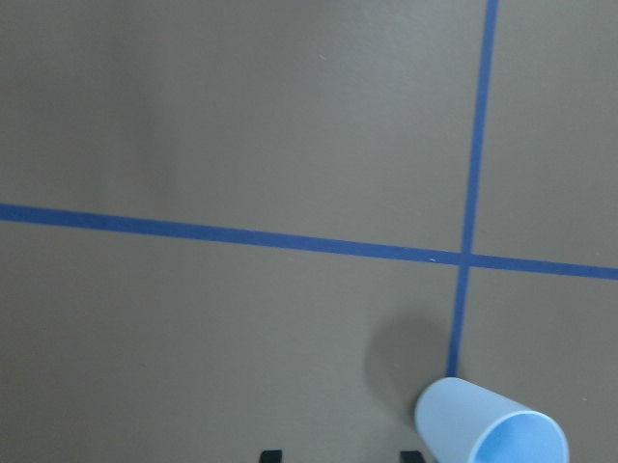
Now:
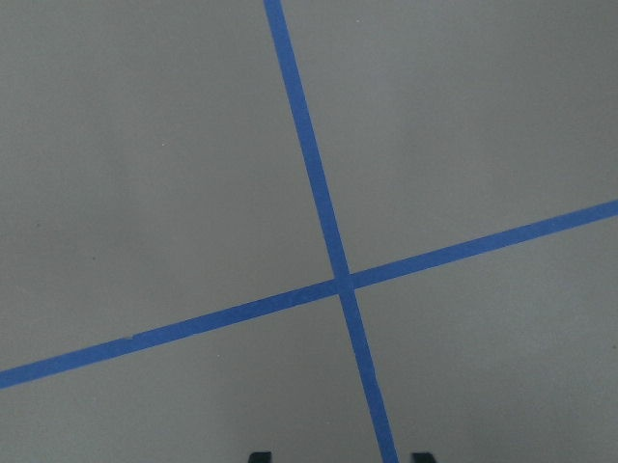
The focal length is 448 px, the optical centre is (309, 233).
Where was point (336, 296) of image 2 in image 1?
out of view
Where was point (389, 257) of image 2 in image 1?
out of view
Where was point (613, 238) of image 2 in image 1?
[175, 260]
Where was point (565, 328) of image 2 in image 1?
[92, 329]
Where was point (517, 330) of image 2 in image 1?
[36, 313]
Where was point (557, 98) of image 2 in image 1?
[163, 106]
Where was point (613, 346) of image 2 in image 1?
[139, 364]
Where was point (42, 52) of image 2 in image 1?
out of view
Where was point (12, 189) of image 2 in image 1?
out of view
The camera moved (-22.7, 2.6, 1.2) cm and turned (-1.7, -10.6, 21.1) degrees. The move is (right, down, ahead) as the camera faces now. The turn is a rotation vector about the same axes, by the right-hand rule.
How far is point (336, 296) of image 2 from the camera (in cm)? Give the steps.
Same point in image 1: out of view, so can't triangulate
Depth ≈ 28.2 cm
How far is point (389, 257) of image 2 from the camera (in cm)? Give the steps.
Same point in image 1: out of view, so can't triangulate
Depth ≈ 28.4 cm
